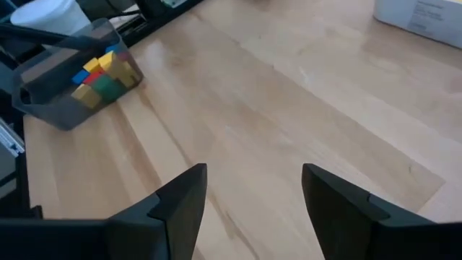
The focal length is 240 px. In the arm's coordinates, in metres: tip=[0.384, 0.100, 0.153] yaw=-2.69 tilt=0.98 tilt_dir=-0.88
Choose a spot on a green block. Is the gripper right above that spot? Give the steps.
Green block: pixel (108, 87)
Spot straight below the gripper: (295, 232)
Gap right in the image ≈ -0.285 m
Gap up in the image ≈ 0.248 m
Image right, in the arm's axes = (cos(yaw), sin(yaw)) = (cos(-2.69), sin(-2.69)) = (-0.900, -0.436)
Image up, in the arm's axes = (-sin(yaw), cos(yaw)) = (0.436, -0.900)
Move = gap right × image right + gap up × image up = -0.285 × (-0.900, -0.436) + 0.248 × (0.436, -0.900) = (0.365, -0.099) m
Target = tip + move = (0.384, 0.100) + (0.365, -0.099) = (0.749, 0.001) m
Distance to move = √(0.365² + (-0.099)²) = 0.378 m
Lined up (within 0.02 m)? 0.378 ≥ 0.02, so no
